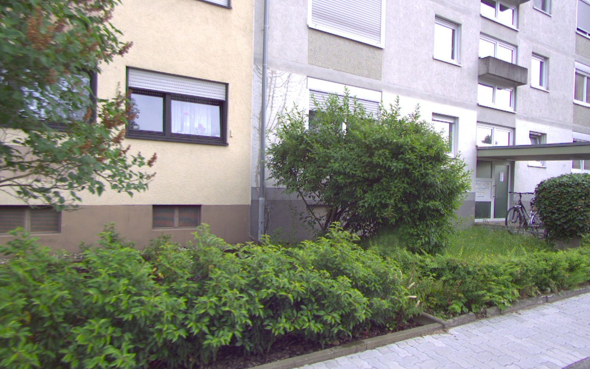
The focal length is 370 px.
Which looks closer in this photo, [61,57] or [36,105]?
[61,57]

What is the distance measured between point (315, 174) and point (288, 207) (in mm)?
2613

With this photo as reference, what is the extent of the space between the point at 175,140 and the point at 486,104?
1024 cm

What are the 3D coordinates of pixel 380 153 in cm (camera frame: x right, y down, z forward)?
(121, -42, 527)

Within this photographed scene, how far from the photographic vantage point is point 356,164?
5426 millimetres

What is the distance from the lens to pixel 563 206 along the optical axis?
23.4ft

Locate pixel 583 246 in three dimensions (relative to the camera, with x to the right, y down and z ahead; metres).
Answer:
(4.34, 0.91, 5.60)

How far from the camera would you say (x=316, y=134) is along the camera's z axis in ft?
19.8

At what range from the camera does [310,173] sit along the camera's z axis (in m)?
5.94

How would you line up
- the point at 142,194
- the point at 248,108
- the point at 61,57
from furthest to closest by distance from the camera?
the point at 248,108 > the point at 142,194 > the point at 61,57

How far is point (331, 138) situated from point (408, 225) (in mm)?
1795

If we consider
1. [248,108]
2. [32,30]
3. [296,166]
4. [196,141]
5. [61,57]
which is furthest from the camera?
[248,108]

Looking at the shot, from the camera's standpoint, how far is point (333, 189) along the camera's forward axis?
19.1ft

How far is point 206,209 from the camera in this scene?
7459 millimetres

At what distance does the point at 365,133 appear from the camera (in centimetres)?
529

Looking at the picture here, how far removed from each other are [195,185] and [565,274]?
624 centimetres

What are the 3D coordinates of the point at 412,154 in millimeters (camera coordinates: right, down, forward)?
(1650, -394, 5179)

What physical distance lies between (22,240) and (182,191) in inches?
105

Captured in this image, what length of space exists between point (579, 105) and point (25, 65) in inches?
766

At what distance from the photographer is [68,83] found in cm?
257

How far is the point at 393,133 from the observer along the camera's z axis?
562 cm

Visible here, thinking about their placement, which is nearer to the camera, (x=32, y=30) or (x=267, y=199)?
(x=32, y=30)

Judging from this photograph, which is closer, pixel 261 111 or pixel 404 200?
pixel 404 200
